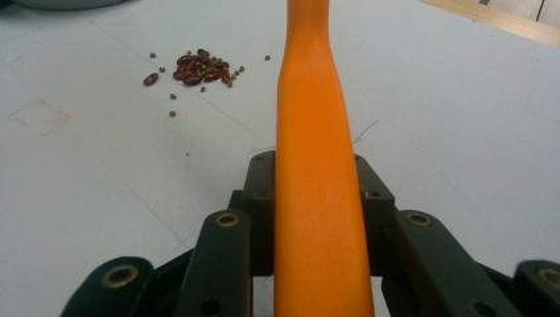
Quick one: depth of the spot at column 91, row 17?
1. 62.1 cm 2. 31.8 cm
2. 31.8 cm

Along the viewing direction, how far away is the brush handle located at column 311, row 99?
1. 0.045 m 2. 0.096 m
2. 0.096 m

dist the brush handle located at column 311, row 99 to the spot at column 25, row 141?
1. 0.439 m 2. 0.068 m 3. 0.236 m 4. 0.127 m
3. 0.236 m

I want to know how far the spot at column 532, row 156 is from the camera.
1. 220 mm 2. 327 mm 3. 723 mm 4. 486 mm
1. 220 mm

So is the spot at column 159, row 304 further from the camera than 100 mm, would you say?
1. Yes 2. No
2. No

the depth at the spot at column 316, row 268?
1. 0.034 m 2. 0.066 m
2. 0.066 m

